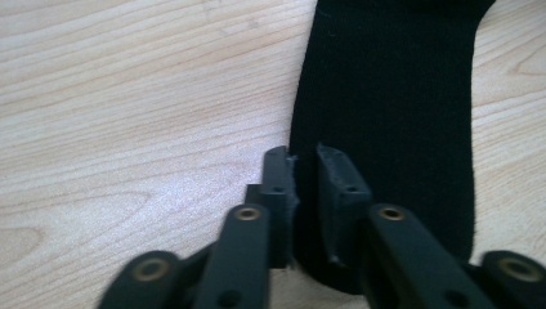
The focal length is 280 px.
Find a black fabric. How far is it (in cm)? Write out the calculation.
Location: (381, 107)
Endpoints: (292, 135), (470, 150)
Apparent size = sqrt((470 - 292)^2 + (150 - 135)^2) = 179 px
True size ≈ 7.1 cm
Distance = focal length * true size / apparent size = 280 * 7.1 / 179 = 11.1 cm
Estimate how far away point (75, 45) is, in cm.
13.4
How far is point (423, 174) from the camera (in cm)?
10.0
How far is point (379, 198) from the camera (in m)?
0.096
